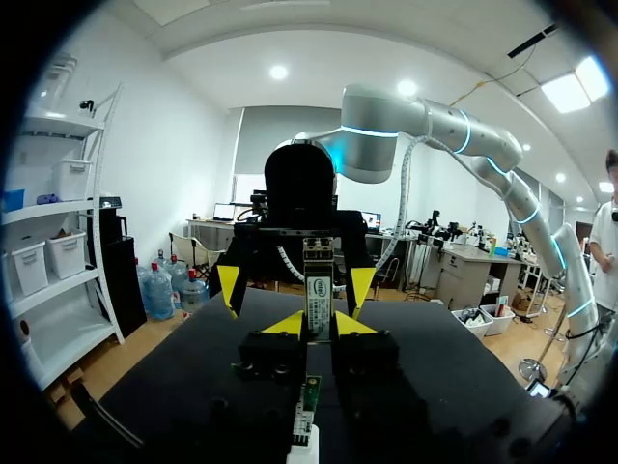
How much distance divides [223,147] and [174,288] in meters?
2.42

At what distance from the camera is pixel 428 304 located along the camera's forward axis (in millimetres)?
547

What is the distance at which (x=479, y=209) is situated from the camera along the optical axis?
8.469 feet

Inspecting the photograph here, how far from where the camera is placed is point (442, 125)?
0.27 meters

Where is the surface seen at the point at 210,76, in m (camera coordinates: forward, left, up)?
(1.650, 1.320, 1.959)

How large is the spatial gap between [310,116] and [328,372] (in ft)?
10.52

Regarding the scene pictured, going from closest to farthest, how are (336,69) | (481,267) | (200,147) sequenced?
(481,267) → (336,69) → (200,147)

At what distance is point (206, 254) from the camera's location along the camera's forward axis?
1816 mm

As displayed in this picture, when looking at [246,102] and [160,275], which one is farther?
[246,102]

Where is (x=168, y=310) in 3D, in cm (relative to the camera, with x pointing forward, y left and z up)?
(128.5, 126.4, -62.7)

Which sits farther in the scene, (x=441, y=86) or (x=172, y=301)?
(x=441, y=86)

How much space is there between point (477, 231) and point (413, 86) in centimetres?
213.5

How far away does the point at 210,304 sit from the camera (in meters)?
0.45

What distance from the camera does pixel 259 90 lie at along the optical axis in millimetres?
2176

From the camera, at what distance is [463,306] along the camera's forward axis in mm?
1522

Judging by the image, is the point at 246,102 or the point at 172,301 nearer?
the point at 172,301

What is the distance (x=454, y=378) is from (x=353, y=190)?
276.7 cm

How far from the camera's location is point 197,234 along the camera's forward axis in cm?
263.5

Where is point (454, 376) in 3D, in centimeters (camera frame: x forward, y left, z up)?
(24.2, -24.9, -25.7)

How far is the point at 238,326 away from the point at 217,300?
137mm

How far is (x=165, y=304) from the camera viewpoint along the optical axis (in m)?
1.27

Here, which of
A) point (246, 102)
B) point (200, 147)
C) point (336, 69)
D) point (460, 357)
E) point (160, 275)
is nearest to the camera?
point (460, 357)

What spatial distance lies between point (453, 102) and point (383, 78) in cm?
96.9
